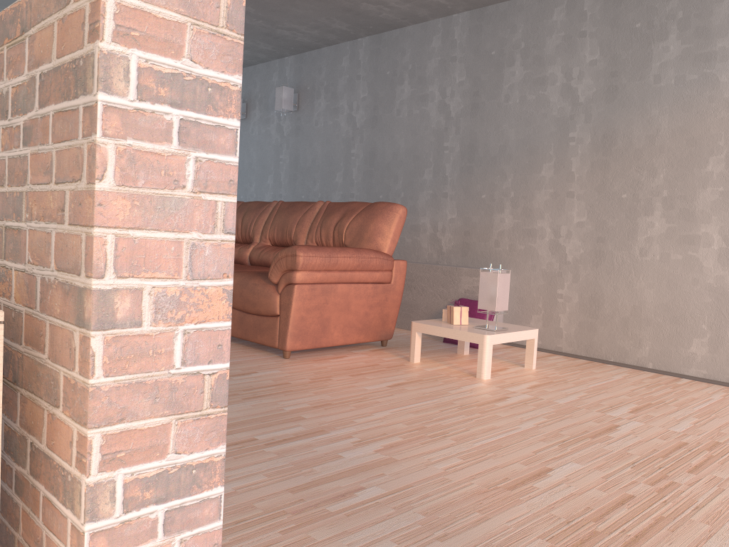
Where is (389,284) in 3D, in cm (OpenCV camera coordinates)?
(16, 7, 406)

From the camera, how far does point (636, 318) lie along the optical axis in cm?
391

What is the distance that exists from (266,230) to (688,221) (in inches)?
114

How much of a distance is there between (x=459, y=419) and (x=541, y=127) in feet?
8.31

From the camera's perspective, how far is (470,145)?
478 centimetres

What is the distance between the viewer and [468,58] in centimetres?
479

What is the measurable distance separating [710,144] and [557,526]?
2.82m

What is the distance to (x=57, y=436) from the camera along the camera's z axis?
84cm

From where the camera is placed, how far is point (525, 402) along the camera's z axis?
2.93 m

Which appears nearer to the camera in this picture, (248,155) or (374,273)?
(374,273)

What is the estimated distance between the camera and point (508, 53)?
4546 millimetres

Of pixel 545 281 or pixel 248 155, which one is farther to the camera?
pixel 248 155

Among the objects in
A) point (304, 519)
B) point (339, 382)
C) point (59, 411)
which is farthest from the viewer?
point (339, 382)

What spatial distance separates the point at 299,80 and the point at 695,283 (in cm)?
410

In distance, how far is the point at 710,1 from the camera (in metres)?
3.61

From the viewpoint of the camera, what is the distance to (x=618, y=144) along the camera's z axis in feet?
13.1

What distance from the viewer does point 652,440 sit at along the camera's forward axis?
8.05 ft

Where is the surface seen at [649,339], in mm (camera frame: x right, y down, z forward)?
(1741, 402, 3856)

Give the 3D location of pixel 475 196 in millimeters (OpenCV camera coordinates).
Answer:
(838, -581, 4747)

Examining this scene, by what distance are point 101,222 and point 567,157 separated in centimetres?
392

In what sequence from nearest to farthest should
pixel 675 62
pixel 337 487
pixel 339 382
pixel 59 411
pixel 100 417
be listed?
pixel 100 417
pixel 59 411
pixel 337 487
pixel 339 382
pixel 675 62

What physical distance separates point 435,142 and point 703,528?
3758 mm

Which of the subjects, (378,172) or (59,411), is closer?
(59,411)
